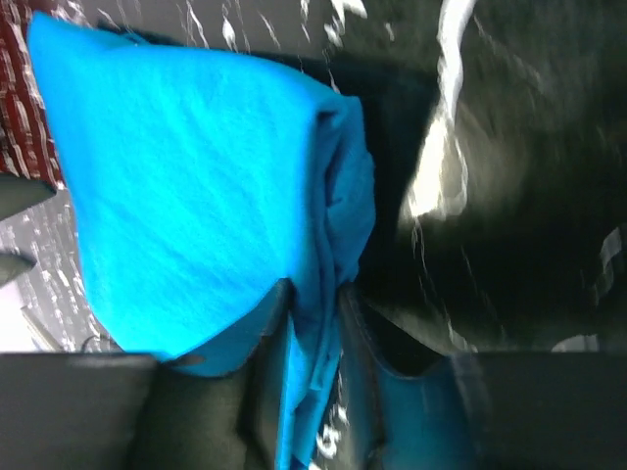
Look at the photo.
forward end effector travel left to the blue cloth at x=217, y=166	32 millimeters
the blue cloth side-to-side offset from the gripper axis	36 millimeters to the left
